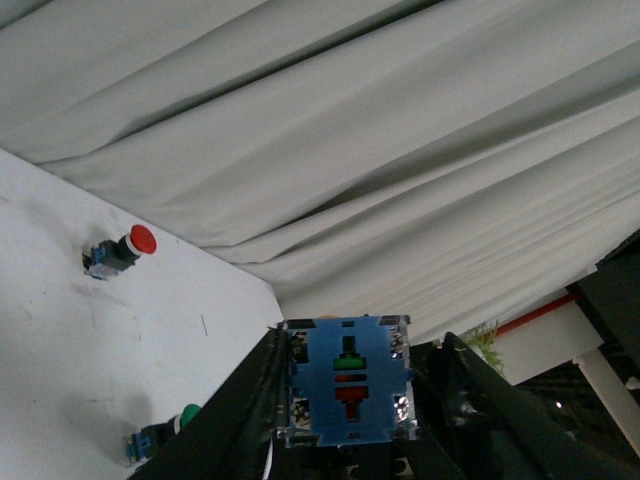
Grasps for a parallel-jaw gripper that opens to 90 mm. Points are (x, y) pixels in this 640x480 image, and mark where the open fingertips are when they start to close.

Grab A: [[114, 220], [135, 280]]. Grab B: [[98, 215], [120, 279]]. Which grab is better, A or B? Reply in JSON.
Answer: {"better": "A", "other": "slips"}

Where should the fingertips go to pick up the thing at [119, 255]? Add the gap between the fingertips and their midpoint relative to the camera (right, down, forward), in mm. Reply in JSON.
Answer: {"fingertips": [[109, 228], [139, 270]], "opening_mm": 58, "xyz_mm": [-226, 5, 459]}

